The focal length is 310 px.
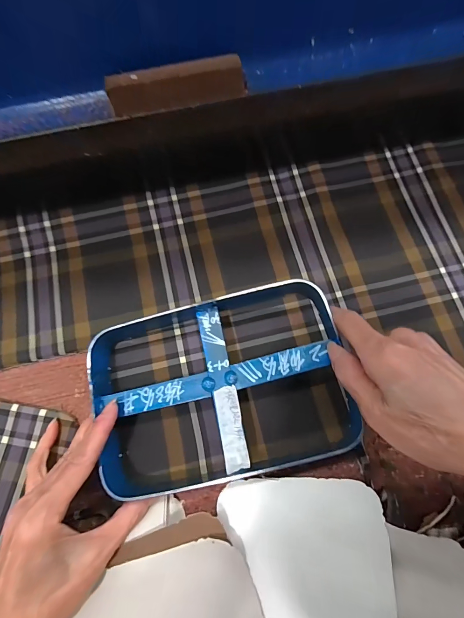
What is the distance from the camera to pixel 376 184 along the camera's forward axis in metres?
0.339

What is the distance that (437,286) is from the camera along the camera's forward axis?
30.6cm

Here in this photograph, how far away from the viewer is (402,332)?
20.0 centimetres

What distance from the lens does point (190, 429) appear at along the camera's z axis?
0.269 metres

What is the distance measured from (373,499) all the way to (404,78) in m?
0.332

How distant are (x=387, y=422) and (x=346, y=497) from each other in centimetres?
9.4

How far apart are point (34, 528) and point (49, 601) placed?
0.049 metres

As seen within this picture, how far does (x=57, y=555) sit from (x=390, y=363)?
0.243m

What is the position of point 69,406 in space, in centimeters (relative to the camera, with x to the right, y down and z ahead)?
(-15.1, 9.1, 28.4)

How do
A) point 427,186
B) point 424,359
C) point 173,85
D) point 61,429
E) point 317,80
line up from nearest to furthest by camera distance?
point 424,359
point 173,85
point 317,80
point 61,429
point 427,186

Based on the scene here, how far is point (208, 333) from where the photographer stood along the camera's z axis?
259mm

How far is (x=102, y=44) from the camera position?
581mm

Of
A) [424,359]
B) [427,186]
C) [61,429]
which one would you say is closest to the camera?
[424,359]

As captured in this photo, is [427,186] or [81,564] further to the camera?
[427,186]

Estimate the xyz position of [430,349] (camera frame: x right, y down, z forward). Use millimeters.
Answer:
(127, 26, 196)

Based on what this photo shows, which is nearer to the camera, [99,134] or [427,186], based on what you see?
[99,134]

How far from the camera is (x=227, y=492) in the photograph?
0.259m

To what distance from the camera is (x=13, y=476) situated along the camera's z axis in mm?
263

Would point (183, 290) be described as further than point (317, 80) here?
Yes

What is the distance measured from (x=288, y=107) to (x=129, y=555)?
370 mm

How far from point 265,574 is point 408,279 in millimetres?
290

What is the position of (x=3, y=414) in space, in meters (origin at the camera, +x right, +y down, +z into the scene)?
(-0.207, 0.096, 0.277)

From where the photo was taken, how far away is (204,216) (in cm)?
33.0
